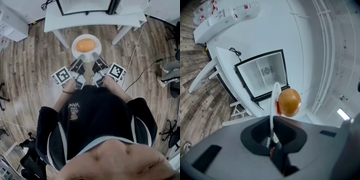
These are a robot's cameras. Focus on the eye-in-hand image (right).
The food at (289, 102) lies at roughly 12 centimetres from the camera.
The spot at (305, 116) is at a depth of 235 centimetres.
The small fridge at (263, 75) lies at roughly 69 centimetres from the camera.
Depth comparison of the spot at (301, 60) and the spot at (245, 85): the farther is the spot at (301, 60).
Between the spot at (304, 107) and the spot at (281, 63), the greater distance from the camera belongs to the spot at (304, 107).
